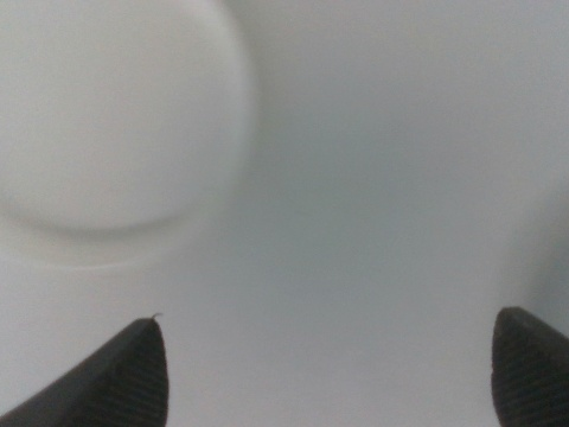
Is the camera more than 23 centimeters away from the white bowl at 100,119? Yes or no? Yes
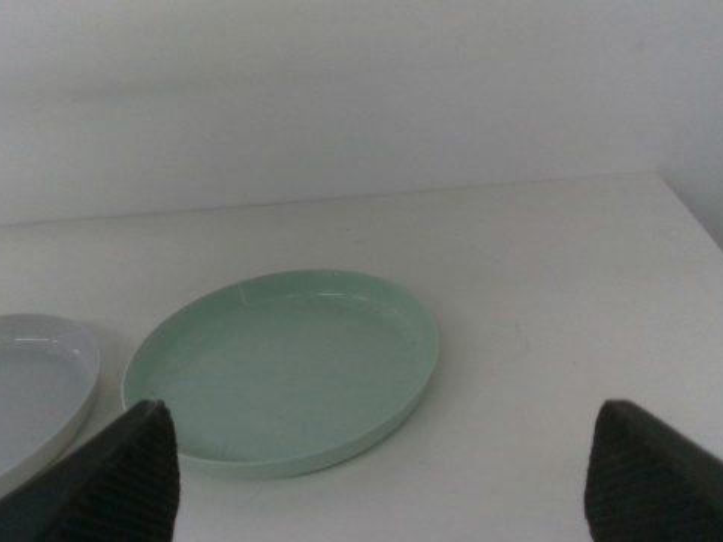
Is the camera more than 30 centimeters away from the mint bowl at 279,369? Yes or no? Yes
